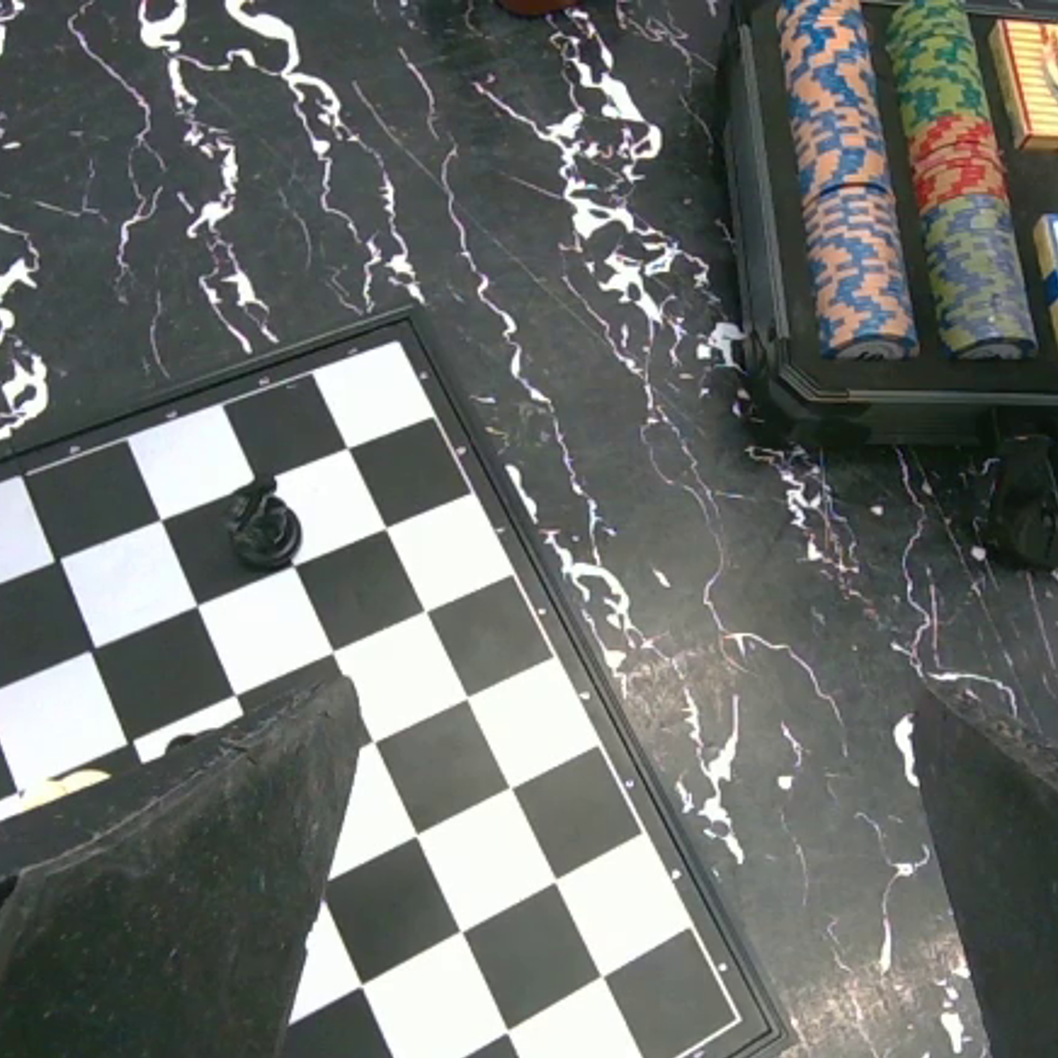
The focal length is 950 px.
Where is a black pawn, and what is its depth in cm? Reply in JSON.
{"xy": [263, 527], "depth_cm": 32.7}
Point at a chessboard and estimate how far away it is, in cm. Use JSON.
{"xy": [527, 983], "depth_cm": 31.8}
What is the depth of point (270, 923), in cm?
11.4
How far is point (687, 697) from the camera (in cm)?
37.7
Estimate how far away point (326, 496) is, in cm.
35.4
